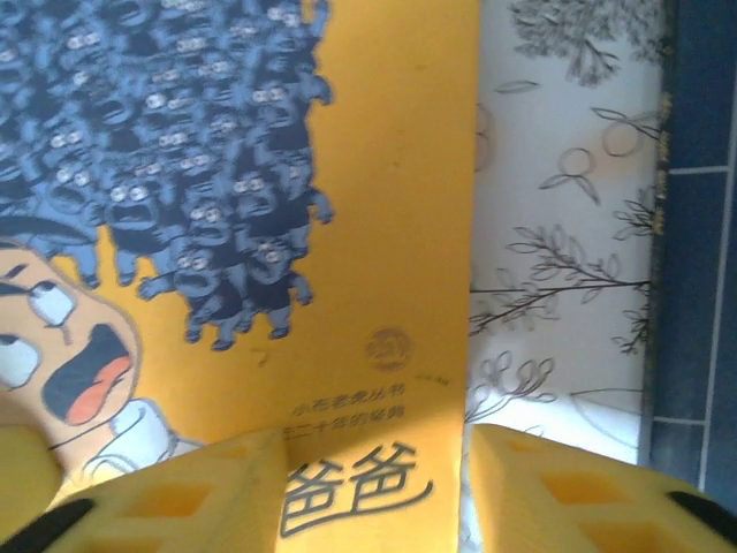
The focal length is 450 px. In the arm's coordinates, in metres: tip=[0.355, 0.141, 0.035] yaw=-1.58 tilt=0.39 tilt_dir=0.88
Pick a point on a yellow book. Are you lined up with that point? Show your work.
Yellow book: at (236, 177)
Where the gripper would land: (385, 432)
Error right in the image ≈ -0.028 m
Error up in the image ≈ 0.056 m
Image right, in the arm's axes = (cos(yaw), sin(yaw)) = (cos(-1.58), sin(-1.58)) = (-0.009, -1.000)
Image up, in the arm's axes = (-sin(yaw), cos(yaw)) = (1.000, -0.009)
Move = error right · image right + error up · image up = -0.028 · (-0.009, -1.000) + 0.056 · (1.000, -0.009) = (0.056, 0.027) m
Target = tip + move = (0.355, 0.141) + (0.056, 0.027) = (0.411, 0.168) m
Distance to move = √(0.056² + 0.027²) = 0.062 m
Lined up (within 0.02 m)? 0.062 ≥ 0.02, so no
